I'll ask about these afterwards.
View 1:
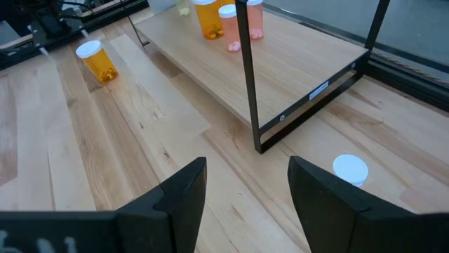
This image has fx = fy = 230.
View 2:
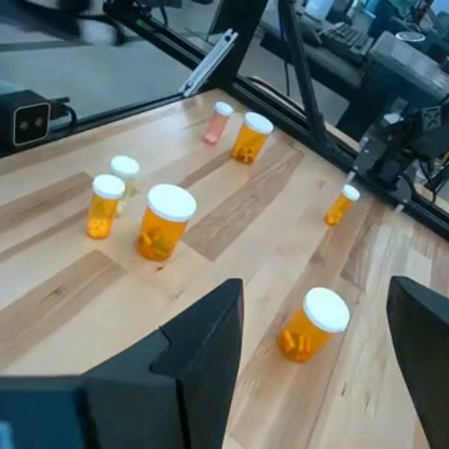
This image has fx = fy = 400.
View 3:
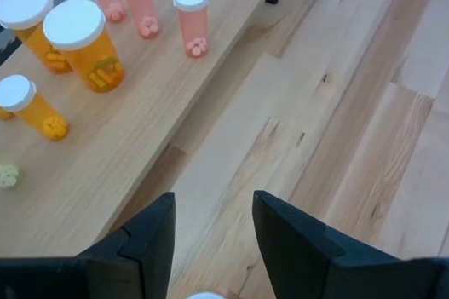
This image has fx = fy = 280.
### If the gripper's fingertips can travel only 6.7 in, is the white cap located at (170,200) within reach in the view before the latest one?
no

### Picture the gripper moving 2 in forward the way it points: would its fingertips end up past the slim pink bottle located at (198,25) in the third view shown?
no

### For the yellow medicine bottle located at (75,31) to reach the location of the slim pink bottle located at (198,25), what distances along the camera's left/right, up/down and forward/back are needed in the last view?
right: 3.6 in, then up: 0.7 in, then forward: 1.1 in

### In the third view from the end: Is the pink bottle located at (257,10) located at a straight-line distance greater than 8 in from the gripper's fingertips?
yes

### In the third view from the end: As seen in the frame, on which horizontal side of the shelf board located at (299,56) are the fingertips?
left

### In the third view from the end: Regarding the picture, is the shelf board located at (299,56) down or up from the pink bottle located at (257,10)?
down

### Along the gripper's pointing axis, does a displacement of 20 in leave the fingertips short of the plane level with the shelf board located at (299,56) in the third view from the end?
no

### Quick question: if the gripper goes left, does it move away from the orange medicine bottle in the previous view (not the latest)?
yes

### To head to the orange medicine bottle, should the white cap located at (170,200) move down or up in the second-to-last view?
down

